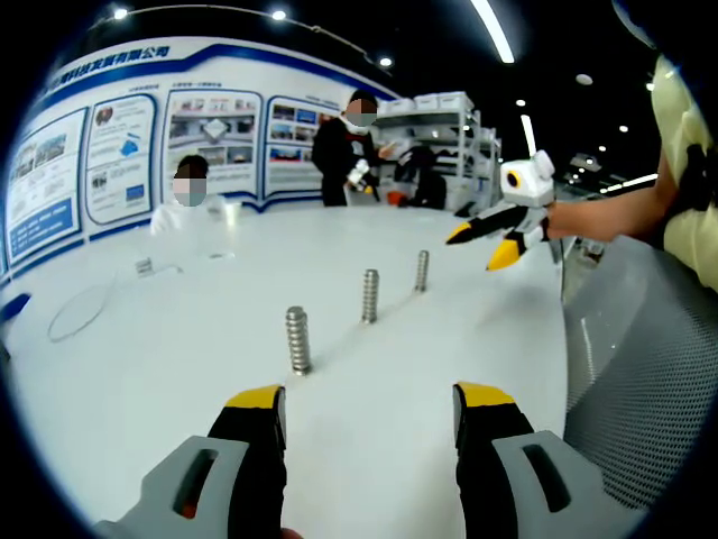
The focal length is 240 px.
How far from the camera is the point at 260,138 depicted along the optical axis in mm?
1835

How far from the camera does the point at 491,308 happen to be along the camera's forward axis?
29.3 cm

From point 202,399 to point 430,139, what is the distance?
3.443m

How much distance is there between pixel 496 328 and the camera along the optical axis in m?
0.248

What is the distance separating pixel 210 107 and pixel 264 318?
2.227 meters

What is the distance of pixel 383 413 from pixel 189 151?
2.239m

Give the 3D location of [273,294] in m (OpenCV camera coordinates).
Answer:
(-0.122, 0.026, 0.300)

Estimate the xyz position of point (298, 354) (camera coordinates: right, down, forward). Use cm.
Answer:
(-5.0, 6.0, 17.0)

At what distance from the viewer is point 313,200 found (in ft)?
8.275

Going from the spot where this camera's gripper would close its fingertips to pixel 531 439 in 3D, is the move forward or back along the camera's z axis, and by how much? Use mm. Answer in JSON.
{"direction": "back", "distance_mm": 68}

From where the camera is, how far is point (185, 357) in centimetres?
16.7

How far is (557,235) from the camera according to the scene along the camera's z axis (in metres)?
0.272

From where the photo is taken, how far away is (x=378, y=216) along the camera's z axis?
1047 mm

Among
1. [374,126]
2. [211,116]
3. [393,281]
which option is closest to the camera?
[393,281]

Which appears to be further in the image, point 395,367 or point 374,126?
point 374,126

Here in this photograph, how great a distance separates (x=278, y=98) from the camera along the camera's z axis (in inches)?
69.50

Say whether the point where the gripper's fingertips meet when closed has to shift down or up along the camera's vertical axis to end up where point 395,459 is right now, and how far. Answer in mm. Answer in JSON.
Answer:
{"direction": "down", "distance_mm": 52}

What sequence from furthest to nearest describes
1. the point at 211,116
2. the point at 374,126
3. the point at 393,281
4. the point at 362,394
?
1. the point at 374,126
2. the point at 211,116
3. the point at 393,281
4. the point at 362,394

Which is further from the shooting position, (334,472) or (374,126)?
(374,126)

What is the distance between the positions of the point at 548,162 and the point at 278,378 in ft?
1.315

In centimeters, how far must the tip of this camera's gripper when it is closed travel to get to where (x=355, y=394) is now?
5.5

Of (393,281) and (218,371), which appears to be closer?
(218,371)

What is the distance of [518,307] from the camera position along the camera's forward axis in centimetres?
29.9

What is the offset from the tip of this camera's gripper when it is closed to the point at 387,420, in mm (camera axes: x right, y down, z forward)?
(12, 40, 24)

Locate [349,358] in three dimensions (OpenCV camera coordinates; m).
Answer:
(-0.013, 0.073, 0.200)

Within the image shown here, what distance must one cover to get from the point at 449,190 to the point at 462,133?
584mm

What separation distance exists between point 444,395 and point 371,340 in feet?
0.296
